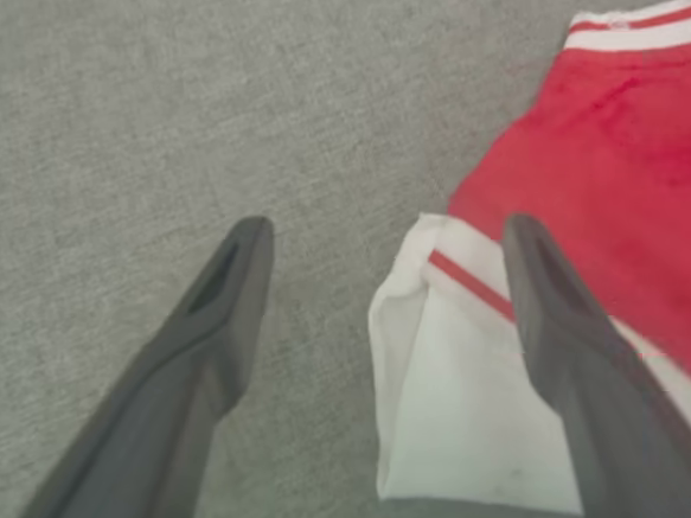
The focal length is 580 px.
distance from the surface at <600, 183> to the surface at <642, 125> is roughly 2.4 centimeters
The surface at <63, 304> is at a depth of 16.2 centimeters.
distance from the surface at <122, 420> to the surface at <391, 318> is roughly 8.4 centimeters
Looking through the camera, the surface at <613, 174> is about 14.6 centimeters away.
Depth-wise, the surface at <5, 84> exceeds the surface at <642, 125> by 3.9 centimeters.
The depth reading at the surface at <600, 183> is 14.6 centimeters.
